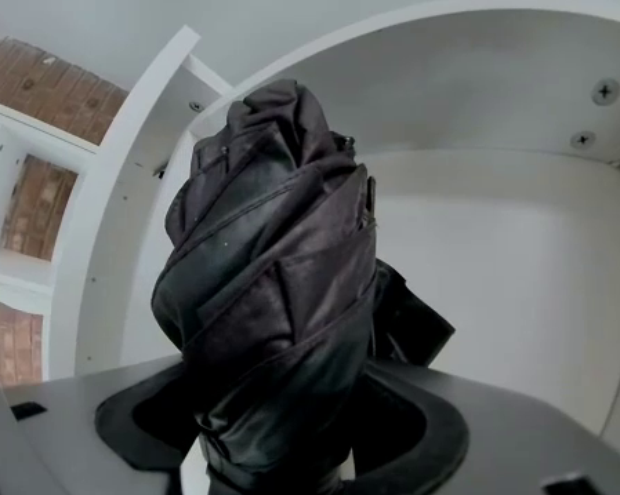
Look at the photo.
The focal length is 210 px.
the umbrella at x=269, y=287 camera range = 6.6 cm
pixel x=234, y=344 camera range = 6.5 cm
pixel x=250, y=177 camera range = 7.0 cm
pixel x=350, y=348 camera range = 7.8 cm
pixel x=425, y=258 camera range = 10.7 cm
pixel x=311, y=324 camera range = 7.0 cm
